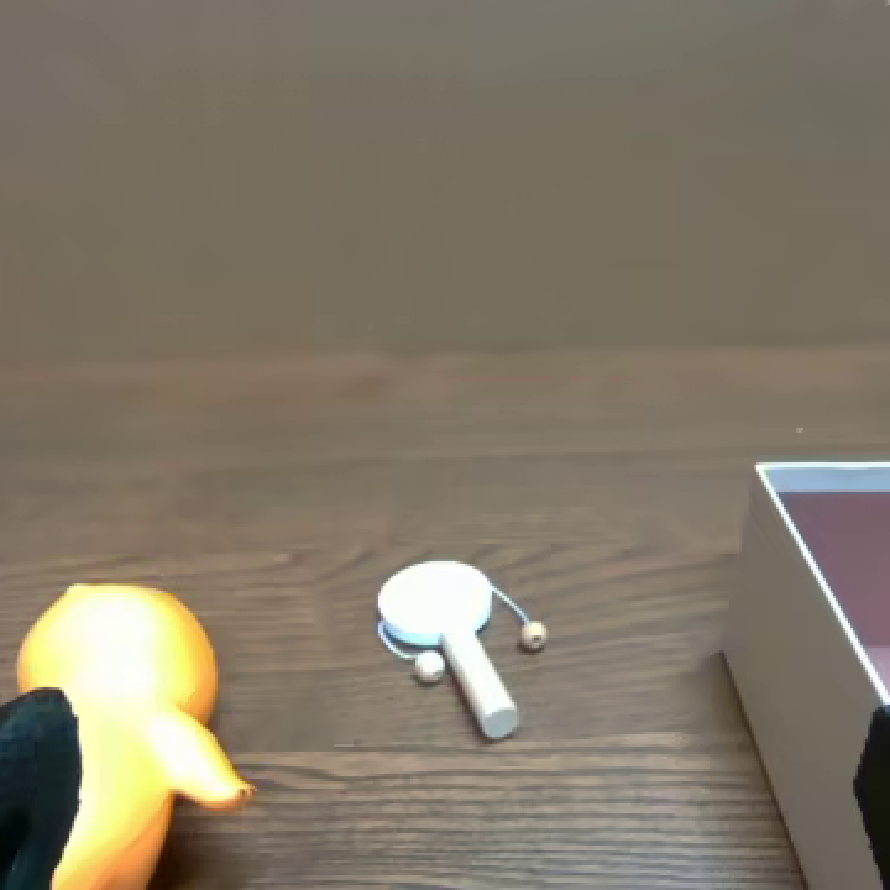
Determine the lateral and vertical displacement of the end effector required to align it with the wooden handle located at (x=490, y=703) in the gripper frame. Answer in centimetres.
The alignment correction needed for the wooden handle located at (x=490, y=703) in the gripper's own frame is 0.5 cm right and 14.2 cm down.
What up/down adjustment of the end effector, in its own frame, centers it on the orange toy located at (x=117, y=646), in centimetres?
The TCP, moving up or down in the gripper's own frame to center on the orange toy located at (x=117, y=646), needs to go 10.2 cm down.
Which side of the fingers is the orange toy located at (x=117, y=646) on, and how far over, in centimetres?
11.9 cm left, approximately.
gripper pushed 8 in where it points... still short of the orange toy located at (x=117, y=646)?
No.
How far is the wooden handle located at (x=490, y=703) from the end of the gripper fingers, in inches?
Around 8.2 in to the wooden handle located at (x=490, y=703).
